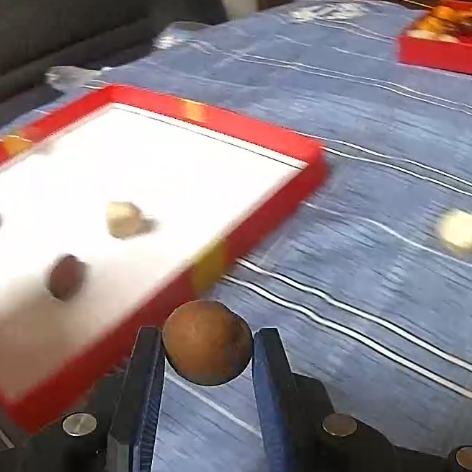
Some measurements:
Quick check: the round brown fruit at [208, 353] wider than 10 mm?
Yep
